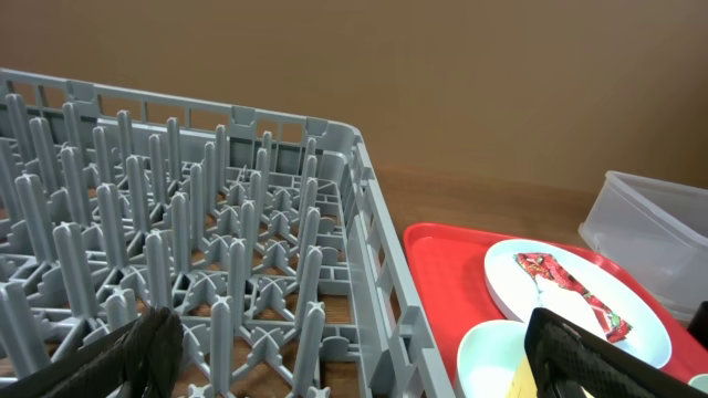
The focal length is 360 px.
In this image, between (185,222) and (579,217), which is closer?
(185,222)

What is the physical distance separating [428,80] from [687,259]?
406 millimetres

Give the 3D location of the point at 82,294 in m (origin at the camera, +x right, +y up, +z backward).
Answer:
(-0.185, -0.064, -0.241)

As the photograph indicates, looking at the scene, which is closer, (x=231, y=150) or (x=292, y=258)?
(x=292, y=258)

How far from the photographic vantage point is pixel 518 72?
591 millimetres

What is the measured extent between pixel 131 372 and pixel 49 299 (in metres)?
0.26

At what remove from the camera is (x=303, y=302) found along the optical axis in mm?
268

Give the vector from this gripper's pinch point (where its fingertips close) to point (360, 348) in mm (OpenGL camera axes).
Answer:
(5, -81, -182)

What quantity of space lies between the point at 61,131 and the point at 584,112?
797 millimetres

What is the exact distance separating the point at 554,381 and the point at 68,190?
38.6 centimetres

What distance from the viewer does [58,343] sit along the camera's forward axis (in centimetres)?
24.8

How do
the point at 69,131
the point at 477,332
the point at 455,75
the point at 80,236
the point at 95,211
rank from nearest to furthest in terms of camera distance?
the point at 80,236 < the point at 477,332 < the point at 95,211 < the point at 69,131 < the point at 455,75

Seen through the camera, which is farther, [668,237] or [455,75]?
[455,75]

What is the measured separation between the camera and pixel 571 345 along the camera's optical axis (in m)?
0.08

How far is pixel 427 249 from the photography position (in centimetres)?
43.5

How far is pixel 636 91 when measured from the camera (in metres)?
0.63

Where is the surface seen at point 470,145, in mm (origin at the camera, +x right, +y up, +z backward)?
(210, 99, -650)

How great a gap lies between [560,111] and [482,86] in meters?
0.16

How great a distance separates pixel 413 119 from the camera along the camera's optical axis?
2.015 ft

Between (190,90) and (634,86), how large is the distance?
0.75 m

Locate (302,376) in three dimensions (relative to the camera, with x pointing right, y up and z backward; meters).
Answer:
(-0.033, -0.112, -0.227)

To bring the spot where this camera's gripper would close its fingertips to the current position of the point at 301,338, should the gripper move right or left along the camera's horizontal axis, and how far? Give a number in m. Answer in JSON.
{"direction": "left", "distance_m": 0.031}

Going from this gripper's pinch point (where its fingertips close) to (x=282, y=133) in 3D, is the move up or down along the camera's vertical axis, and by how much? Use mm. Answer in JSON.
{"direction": "up", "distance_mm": 122}

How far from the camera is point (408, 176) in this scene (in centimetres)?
62.0

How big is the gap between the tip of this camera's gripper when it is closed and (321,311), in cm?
11.3

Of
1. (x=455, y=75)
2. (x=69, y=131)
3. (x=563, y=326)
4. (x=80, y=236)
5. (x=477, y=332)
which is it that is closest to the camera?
(x=563, y=326)

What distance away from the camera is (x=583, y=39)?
57.3cm
